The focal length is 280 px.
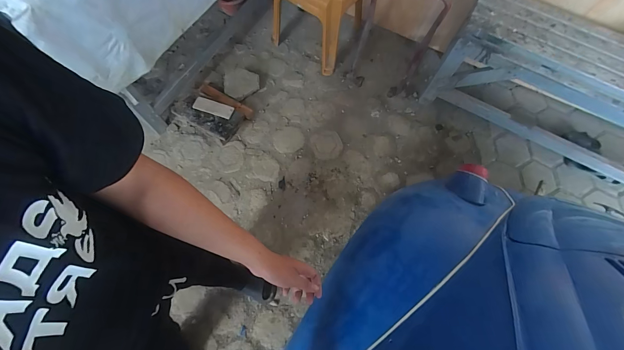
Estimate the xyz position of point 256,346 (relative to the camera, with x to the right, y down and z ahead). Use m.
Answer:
(-0.243, 0.760, 1.229)

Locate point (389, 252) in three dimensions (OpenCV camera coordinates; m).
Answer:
(0.187, 0.188, 0.673)

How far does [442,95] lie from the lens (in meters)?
1.499

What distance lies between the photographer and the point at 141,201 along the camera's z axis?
1.353 ft

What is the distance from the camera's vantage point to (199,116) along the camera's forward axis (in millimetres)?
1458

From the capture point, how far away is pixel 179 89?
1566 mm

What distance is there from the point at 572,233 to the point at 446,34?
1183 mm

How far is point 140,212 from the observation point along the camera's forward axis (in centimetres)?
42.5

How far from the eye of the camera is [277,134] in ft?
5.090

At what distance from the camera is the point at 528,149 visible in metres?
1.472

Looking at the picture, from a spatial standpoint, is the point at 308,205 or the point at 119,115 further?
the point at 308,205

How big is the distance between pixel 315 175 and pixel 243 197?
1.285 ft

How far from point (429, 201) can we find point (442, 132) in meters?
0.907

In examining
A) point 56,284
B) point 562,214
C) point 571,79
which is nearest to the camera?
point 56,284

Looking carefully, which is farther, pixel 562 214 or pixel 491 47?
pixel 491 47

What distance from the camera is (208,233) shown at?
1.560 feet

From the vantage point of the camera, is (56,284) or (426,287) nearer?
(56,284)

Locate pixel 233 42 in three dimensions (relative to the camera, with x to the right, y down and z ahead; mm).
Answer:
(-483, -818, 1719)

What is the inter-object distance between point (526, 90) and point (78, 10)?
2.095 m

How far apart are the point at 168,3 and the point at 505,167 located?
1.796m

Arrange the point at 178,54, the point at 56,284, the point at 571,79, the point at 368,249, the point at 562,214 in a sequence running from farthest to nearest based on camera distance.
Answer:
the point at 178,54 > the point at 571,79 > the point at 562,214 > the point at 368,249 > the point at 56,284

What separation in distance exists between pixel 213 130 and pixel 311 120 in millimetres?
535

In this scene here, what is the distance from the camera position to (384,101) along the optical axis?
1.624 m
